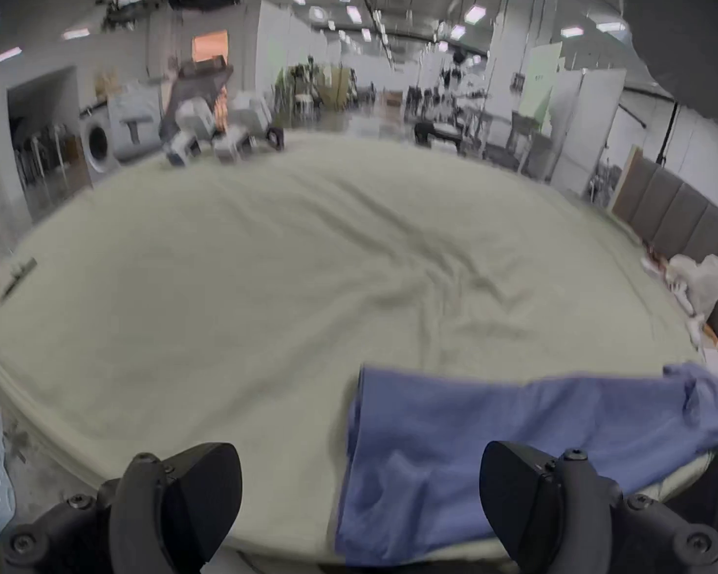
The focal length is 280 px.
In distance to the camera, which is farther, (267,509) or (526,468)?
(267,509)

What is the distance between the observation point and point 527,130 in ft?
9.894

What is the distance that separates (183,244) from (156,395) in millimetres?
219

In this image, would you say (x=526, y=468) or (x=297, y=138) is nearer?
(x=526, y=468)

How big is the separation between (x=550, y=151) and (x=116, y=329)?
433.5 centimetres

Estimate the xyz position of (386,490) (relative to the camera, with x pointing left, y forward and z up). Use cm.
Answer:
(-1.6, 13.5, -12.1)

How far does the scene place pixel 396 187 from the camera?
0.533 m

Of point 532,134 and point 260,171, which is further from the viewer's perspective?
point 532,134

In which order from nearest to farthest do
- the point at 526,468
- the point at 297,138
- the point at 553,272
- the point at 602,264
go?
the point at 526,468
the point at 553,272
the point at 602,264
the point at 297,138

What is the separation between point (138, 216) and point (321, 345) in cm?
43.2

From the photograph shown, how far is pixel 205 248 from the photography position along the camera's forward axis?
312 mm

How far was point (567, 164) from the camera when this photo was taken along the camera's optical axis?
2509 mm

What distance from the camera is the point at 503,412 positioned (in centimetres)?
17.6

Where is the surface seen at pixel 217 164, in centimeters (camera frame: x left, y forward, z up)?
(35.3, 60.3, 31.5)

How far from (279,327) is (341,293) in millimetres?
71

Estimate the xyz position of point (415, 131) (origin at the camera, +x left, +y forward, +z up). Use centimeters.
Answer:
(-82.3, 368.7, 233.6)

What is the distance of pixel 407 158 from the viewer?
2.550 feet

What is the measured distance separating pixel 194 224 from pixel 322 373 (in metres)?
0.310

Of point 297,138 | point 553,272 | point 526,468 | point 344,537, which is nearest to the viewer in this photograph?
point 526,468

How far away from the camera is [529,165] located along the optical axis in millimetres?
3535

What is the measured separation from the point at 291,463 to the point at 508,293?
29.4 centimetres

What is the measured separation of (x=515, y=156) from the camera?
3906mm

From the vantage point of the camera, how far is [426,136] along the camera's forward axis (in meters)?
3.548
